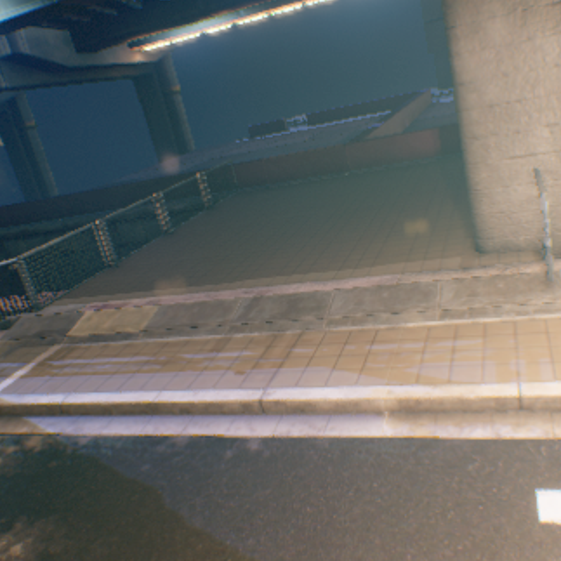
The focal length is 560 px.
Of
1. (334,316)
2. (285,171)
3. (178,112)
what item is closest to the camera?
(334,316)

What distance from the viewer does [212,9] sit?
95.7 ft

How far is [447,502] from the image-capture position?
4.66 meters

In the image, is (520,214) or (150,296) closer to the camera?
(520,214)

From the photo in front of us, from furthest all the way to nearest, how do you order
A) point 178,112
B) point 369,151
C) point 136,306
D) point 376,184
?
point 178,112, point 369,151, point 376,184, point 136,306

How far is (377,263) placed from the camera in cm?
938

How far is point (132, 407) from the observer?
730 centimetres

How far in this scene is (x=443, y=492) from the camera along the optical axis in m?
4.78

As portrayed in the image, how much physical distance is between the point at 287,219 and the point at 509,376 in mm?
8904

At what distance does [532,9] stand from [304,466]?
6450 millimetres

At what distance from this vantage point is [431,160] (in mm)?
16836

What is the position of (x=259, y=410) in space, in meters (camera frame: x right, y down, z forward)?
(-0.22, 1.51, 6.60)

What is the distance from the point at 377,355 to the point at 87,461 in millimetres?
3597

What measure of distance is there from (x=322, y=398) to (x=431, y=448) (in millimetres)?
1367

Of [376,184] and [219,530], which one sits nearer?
[219,530]

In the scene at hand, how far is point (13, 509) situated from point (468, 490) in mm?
4637

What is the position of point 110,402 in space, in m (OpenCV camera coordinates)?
(-2.17, 1.55, 7.41)

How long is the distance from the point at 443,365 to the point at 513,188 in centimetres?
337

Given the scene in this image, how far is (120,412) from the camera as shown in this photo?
7417mm

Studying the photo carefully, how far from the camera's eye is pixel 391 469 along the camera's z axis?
520 cm

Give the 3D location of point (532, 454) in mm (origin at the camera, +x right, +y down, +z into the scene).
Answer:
(2262, 1539, 4918)

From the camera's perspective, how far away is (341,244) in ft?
35.8

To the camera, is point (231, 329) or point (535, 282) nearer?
point (535, 282)
